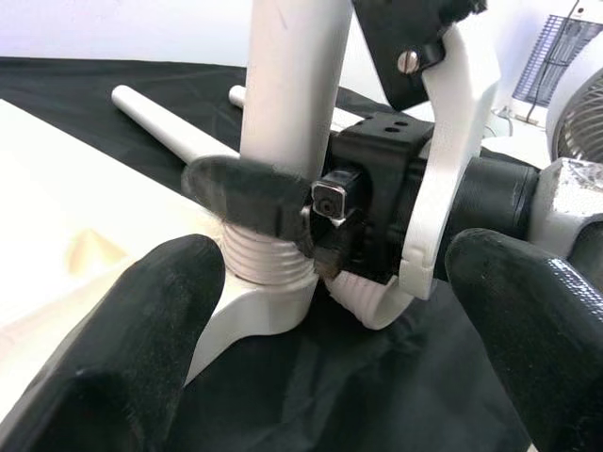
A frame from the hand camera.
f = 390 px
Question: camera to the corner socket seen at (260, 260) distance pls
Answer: 17.5 cm

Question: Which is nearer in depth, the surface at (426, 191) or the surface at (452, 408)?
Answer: the surface at (426, 191)

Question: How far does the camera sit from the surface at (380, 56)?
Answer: 11.3 cm

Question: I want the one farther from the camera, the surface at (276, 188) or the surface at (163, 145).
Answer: the surface at (163, 145)

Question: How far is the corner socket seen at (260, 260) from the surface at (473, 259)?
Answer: 10.6 cm

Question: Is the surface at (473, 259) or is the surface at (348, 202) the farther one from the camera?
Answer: the surface at (348, 202)

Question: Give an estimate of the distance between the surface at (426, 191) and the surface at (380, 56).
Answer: 4.3 cm

